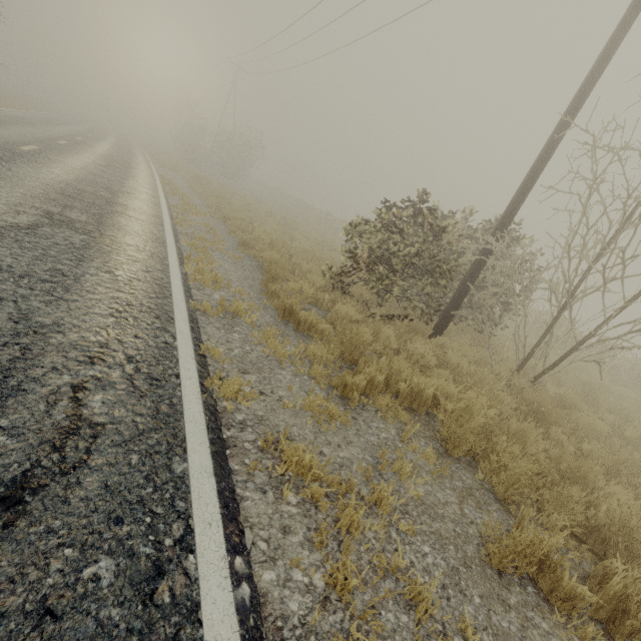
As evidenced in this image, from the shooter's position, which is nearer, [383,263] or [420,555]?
[420,555]

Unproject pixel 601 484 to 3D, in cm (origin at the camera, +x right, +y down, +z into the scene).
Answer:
(365, 213, 416)

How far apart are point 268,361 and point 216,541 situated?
2.48 meters

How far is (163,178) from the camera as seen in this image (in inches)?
672

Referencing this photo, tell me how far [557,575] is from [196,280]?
568 cm

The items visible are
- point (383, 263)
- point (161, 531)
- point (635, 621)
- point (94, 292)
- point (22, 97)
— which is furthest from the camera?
point (22, 97)

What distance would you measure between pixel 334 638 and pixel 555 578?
198 centimetres

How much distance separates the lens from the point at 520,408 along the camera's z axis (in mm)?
5859

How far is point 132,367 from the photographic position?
2820 millimetres

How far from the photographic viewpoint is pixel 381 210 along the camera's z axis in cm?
819

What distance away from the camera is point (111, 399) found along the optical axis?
2406 mm

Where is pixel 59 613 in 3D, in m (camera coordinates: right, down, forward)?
(-1.07, 1.20, 1.31)

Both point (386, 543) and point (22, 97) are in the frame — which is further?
point (22, 97)

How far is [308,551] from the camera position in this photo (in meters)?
2.12

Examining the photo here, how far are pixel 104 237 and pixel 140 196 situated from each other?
532 cm

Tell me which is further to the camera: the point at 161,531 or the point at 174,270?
the point at 174,270

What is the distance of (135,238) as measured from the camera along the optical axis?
235 inches

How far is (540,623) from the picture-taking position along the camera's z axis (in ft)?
7.58

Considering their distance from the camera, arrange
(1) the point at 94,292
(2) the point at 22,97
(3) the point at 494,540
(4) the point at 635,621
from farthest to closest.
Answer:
(2) the point at 22,97
(1) the point at 94,292
(3) the point at 494,540
(4) the point at 635,621

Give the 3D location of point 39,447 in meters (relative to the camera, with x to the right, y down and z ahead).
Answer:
(-1.64, 0.74, 1.87)

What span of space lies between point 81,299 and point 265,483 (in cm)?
275

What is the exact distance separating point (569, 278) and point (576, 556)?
5.20m

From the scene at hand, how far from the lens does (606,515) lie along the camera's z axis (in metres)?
3.56
